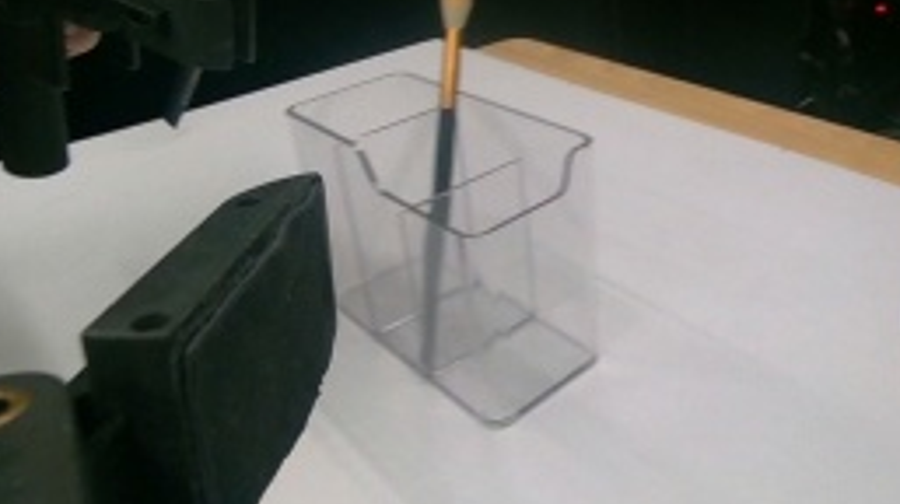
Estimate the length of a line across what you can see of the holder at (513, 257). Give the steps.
Physical size ≈ 15.5 cm
Edge pixels: (424, 78), (520, 415)
Apparent size = √((520 − 424)² + (415 − 78)²) = 350 px
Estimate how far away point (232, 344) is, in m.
0.067
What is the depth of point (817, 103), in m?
1.869
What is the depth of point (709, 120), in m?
0.584
